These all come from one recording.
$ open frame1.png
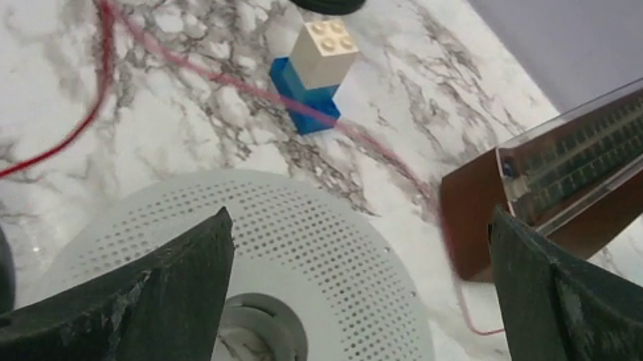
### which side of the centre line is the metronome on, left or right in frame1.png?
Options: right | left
right

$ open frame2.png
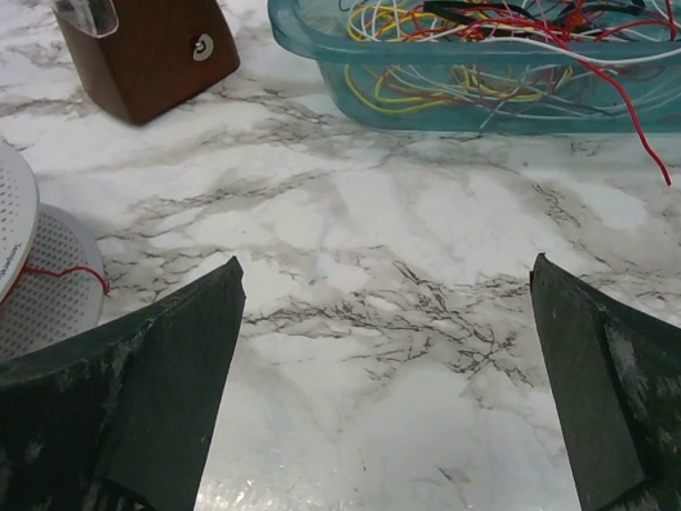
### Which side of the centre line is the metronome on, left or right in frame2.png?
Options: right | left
left

